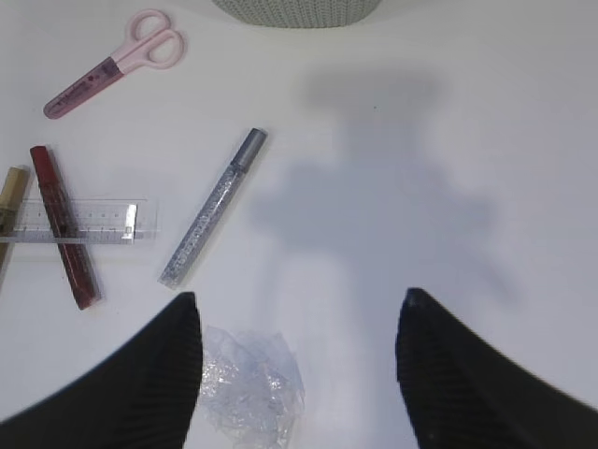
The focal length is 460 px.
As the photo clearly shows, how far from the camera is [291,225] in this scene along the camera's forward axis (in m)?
0.33

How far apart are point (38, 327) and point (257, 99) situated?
232 millimetres

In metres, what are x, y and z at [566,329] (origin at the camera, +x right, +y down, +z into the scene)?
(0.169, 0.077, 0.294)

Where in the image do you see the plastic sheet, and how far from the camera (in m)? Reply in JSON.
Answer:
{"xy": [248, 383], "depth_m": 0.312}

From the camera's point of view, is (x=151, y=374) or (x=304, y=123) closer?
(x=151, y=374)

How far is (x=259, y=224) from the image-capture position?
0.33 m

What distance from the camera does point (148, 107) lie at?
35.8 cm

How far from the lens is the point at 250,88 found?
13.80 inches

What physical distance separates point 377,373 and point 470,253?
101 millimetres

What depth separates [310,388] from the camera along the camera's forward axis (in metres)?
0.31

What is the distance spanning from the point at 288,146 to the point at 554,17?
211 millimetres

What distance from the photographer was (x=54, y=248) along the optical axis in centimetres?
34.8

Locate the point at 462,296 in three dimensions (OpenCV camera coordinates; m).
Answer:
(0.107, 0.058, 0.305)

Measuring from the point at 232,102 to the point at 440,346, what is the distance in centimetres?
29.3

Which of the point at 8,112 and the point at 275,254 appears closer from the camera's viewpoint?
the point at 275,254

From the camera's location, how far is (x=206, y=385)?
12.43 inches

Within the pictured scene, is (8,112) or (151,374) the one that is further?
(8,112)

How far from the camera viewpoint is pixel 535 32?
330mm
